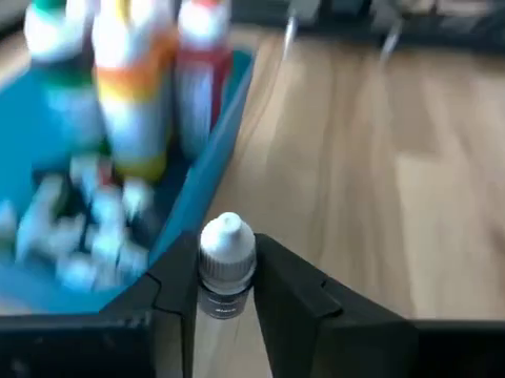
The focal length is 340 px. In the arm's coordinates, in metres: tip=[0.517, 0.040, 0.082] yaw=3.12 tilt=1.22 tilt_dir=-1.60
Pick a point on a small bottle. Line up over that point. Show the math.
Small bottle: pixel (225, 267)
Spot straight below the gripper: (223, 346)
Error right in the picture ≈ -0.005 m
Error up in the picture ≈ -0.017 m, ignoring height (the point only appears above the landing spot because of the viewpoint)
Picture right, in the arm's axes = (cos(yaw), sin(yaw)) = (cos(3.12), sin(3.12)) = (-1.000, 0.022)
Picture up, in the arm's axes = (-sin(yaw), cos(yaw)) = (-0.022, -1.000)
Move = error right × picture right + error up × picture up = -0.005 × (-1.000, 0.022) + (-0.017) × (-0.022, -1.000) = (0.005, 0.017) m
Goal = tip + move = (0.517, 0.040) + (0.005, 0.017) = (0.522, 0.057) m
Length of the move = √(0.005² + 0.017²) = 0.018 m
Lined up before moving (within 0.02 m)? 0.018 < 0.02, so yes
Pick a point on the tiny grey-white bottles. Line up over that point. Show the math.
Tiny grey-white bottles: pixel (74, 236)
Spot straight below the gripper: (223, 346)
Error right in the picture ≈ -0.077 m
Error up in the picture ≈ 0.050 m
Picture right, in the arm's axes = (cos(yaw), sin(yaw)) = (cos(3.12), sin(3.12)) = (-1.000, 0.022)
Picture up, in the arm's axes = (-sin(yaw), cos(yaw)) = (-0.022, -1.000)
Move = error right × picture right + error up × picture up = -0.077 × (-1.000, 0.022) + 0.050 × (-0.022, -1.000) = (0.076, -0.052) m
Goal = tip + move = (0.517, 0.040) + (0.076, -0.052) = (0.593, -0.012) m
Length of the move = √(0.076² + (-0.052)²) = 0.092 m
Lined up before moving (within 0.02 m)? 0.092 ≥ 0.02, so no
